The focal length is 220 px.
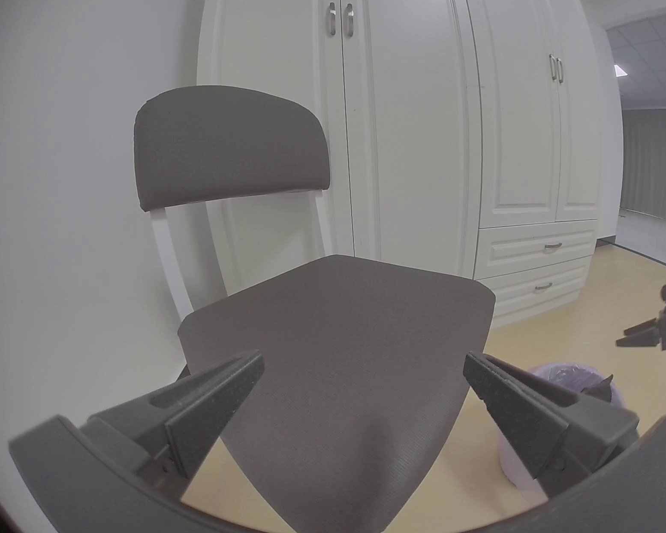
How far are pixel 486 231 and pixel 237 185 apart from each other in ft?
2.287

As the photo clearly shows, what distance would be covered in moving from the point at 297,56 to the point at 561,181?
0.986 meters

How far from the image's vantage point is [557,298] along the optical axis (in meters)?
0.735

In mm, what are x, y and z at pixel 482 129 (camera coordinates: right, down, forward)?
(428, -396, 481)

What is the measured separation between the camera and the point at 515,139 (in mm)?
485

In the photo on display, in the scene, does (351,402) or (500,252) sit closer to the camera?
(351,402)

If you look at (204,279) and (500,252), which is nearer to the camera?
(500,252)

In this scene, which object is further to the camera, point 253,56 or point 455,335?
point 253,56

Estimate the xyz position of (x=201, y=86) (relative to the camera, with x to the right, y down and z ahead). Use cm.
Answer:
(-23.3, -29.1, 27.7)

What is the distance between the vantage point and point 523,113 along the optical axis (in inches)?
17.61

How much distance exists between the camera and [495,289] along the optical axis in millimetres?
689

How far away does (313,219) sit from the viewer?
0.534m

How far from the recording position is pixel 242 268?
2.071 ft

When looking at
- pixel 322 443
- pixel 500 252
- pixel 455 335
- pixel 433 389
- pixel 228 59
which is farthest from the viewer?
pixel 500 252

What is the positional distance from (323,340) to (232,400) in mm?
178

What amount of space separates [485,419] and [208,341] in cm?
68.4

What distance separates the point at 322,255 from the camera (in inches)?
21.93

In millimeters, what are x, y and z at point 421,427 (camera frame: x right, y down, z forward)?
(62, 122, 138)

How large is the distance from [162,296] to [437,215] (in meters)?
0.879

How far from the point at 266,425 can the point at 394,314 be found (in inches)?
7.52

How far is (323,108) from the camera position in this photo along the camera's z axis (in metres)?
0.474

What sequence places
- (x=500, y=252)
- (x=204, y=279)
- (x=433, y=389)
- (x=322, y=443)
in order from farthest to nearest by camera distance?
(x=204, y=279) > (x=500, y=252) > (x=433, y=389) > (x=322, y=443)

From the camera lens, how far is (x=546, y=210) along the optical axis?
571 mm
